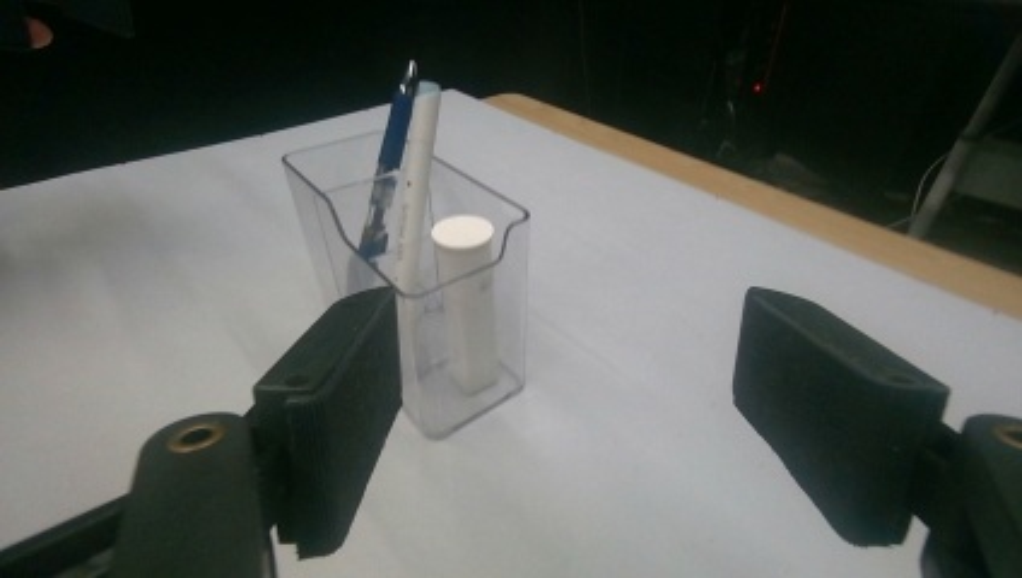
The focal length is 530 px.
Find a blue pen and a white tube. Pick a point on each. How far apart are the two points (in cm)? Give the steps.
Blue pen: pixel (391, 150), depth ≈ 26.6 cm
White tube: pixel (463, 234), depth ≈ 22.3 cm
Offset across the image ≈ 6.2 cm
Depth offset = 26.6 - 22.3 = 4.3 cm
Total distance = √(offset across the image² + depth offset²) = √(6.2² + 4.3²) = 7.5 cm
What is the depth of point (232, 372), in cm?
28.2
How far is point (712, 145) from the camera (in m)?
1.785
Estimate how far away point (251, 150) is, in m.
0.528
